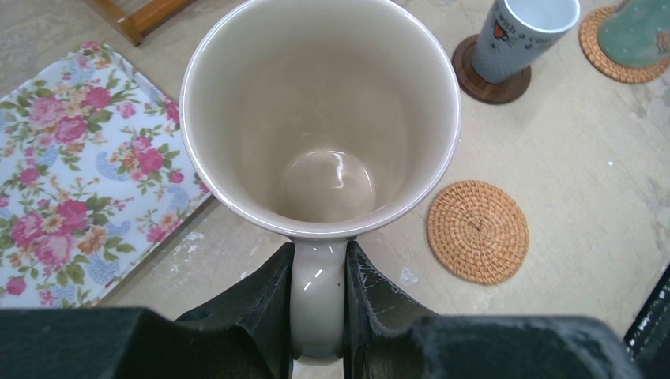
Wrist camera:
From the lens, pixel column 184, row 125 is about 10.8 cm away.
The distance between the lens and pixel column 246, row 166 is 14.7 cm.
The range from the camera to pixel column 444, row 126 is 11.4 cm.
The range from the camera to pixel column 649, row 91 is 38.4 cm.
